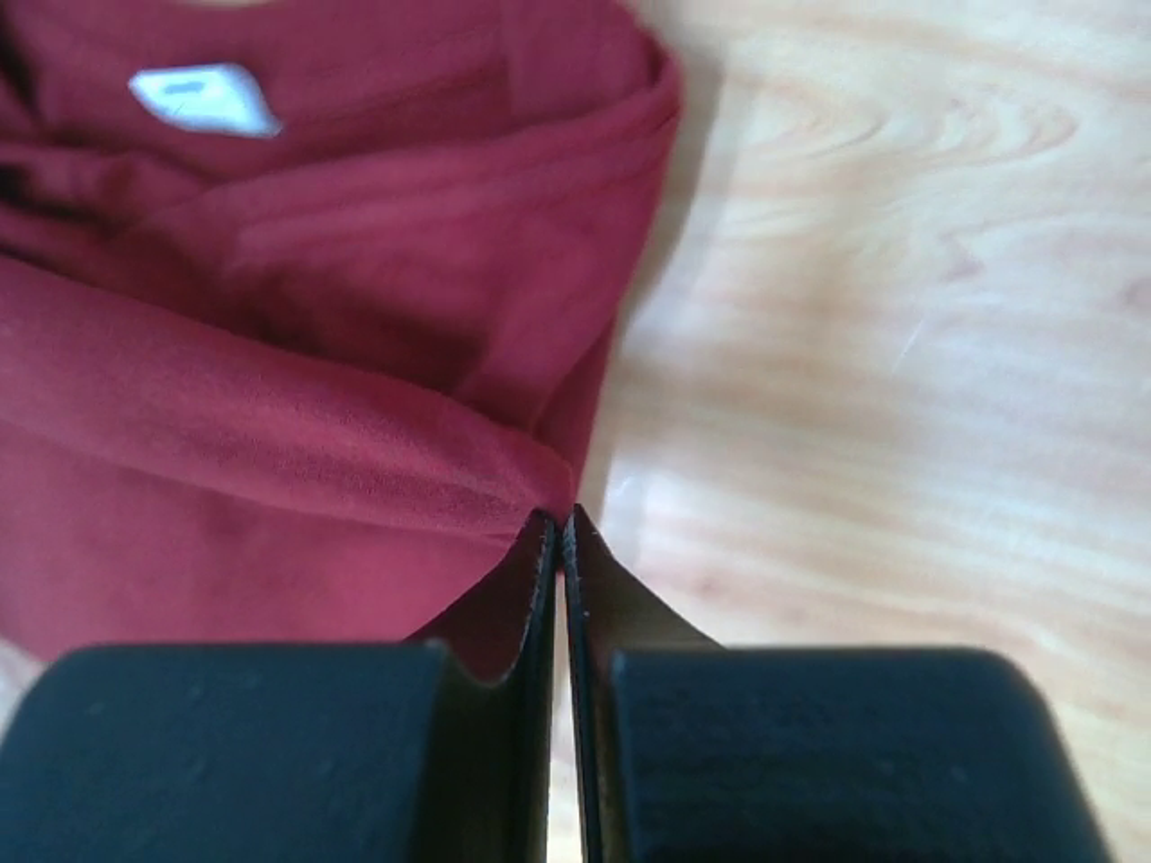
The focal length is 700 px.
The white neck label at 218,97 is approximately seventeen millimetres in width.
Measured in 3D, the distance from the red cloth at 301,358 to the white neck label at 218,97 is sixty-eight millimetres.
